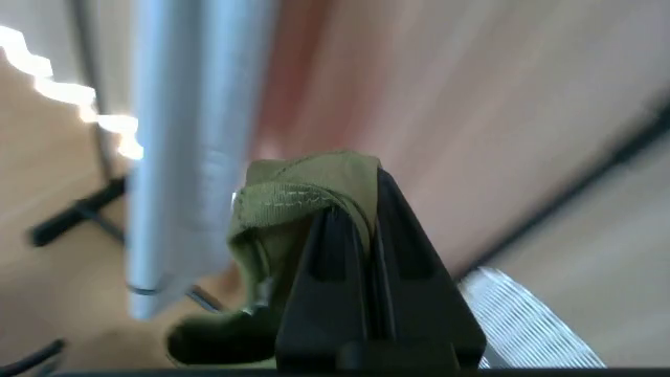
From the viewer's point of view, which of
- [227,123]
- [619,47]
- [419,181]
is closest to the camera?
[227,123]

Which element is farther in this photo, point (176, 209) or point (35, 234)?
point (35, 234)

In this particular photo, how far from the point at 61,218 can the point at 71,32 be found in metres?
0.42

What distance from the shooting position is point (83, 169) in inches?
33.09

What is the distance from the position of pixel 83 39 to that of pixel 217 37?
0.74 metres

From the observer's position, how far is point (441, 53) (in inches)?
20.33

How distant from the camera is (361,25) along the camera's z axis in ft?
1.76

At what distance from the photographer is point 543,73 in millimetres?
485

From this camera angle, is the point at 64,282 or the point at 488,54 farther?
the point at 64,282

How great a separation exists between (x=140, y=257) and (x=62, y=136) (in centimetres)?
73.0

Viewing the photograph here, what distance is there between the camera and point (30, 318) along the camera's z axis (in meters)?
0.64

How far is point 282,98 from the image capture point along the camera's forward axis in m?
0.68

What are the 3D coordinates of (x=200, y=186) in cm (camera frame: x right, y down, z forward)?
(-15.1, -0.4, 37.4)

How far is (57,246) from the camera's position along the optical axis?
0.72 metres

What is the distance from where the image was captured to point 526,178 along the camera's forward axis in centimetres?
59.9

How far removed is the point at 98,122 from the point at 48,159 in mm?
158

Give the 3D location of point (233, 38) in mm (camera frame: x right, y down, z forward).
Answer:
(-76, -112, 247)

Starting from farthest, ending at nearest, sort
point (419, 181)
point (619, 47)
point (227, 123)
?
point (419, 181), point (619, 47), point (227, 123)

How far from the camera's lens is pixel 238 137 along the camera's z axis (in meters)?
0.35

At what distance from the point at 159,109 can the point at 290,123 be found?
0.45 meters

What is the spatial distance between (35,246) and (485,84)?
93.8 cm

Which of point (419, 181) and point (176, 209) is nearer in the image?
point (176, 209)

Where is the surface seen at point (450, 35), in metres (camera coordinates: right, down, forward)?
(0.168, -0.228, 0.494)
